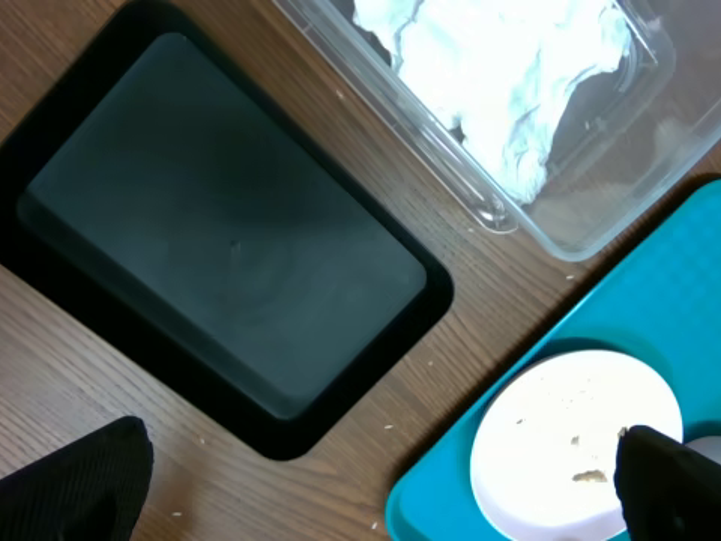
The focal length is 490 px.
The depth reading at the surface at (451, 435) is 0.398 meters.
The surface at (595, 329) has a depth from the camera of 0.392 meters.
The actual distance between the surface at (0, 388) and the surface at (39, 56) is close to 0.231 meters.
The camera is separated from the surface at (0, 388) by 0.361 meters.
